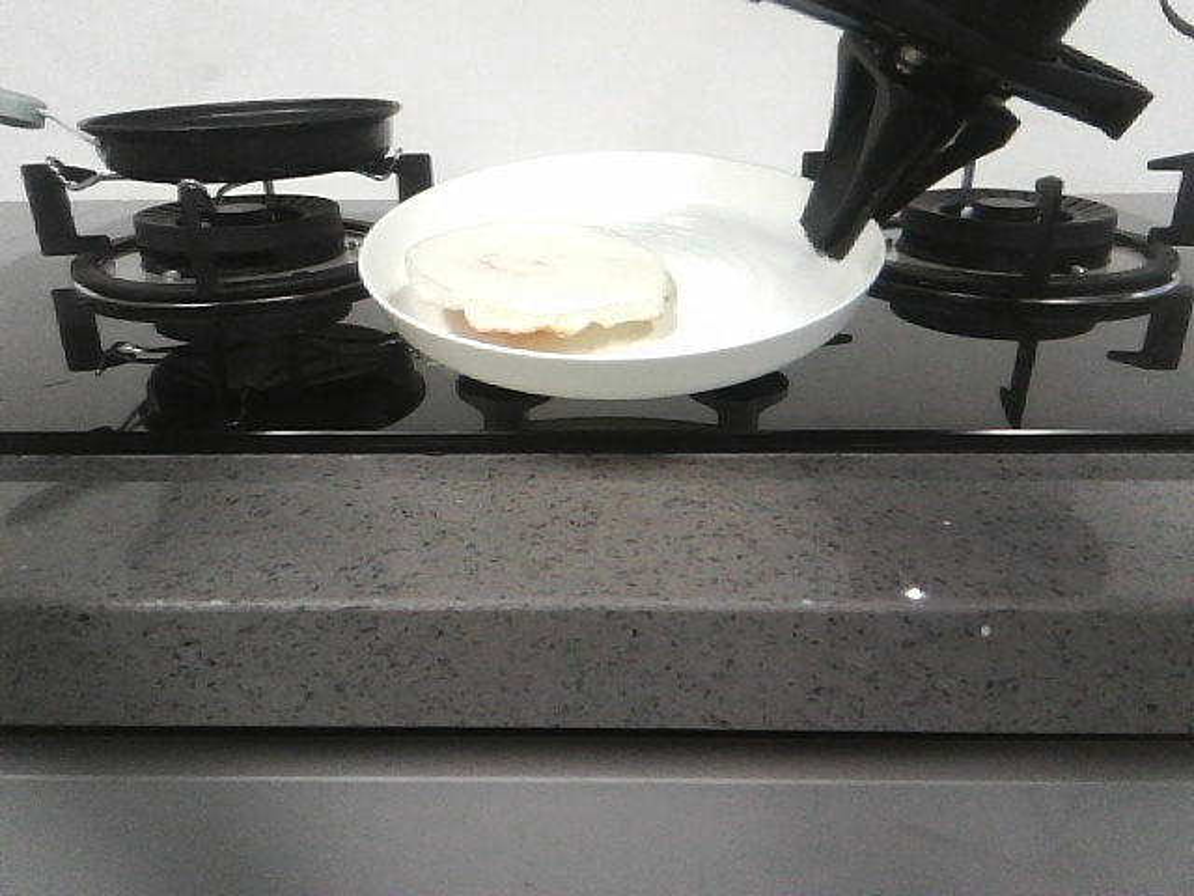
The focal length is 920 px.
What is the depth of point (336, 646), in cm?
23.7
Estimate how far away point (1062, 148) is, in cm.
76.5
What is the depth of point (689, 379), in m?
0.263
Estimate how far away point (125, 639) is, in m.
0.237
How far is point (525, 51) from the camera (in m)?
0.747
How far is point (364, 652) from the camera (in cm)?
23.8
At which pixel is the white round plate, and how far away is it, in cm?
(560, 266), 42.4 cm
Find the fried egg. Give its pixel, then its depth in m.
(560, 266), 0.424 m
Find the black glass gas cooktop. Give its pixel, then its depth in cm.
(230, 316), 44.9 cm
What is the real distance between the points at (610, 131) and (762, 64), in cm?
13.3
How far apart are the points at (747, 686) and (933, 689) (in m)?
0.049
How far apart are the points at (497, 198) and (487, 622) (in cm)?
22.2
